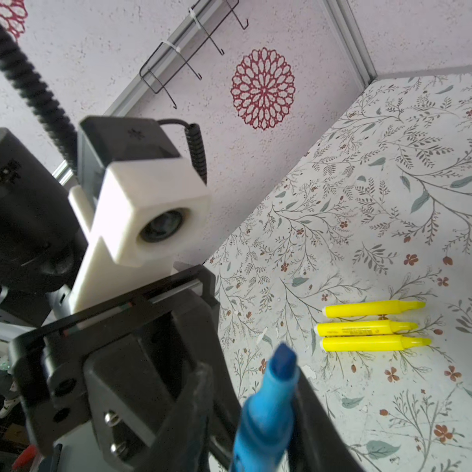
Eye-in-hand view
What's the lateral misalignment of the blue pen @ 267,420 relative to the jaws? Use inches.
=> Right 0.2 in
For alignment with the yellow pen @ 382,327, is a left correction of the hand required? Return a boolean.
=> False
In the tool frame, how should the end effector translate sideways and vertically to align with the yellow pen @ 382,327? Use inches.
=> Right 6.2 in; down 5.7 in
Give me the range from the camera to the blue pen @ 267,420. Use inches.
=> 2.9 in
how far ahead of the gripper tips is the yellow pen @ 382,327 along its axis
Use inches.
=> 6.7 in
